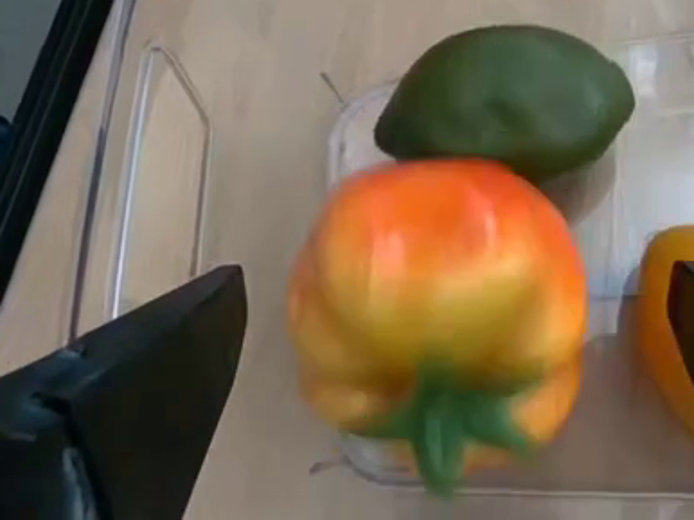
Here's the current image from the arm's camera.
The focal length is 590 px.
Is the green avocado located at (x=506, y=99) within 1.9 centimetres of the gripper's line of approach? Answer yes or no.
No
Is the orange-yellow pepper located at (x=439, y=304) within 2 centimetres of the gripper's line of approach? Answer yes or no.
Yes
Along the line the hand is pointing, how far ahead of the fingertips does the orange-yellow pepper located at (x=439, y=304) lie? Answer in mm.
10 millimetres in the pointing direction.
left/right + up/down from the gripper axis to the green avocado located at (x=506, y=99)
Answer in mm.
Shift 21 millimetres to the right and 23 millimetres up.
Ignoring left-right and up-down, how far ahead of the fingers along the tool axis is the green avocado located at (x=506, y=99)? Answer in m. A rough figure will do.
0.07 metres or so.
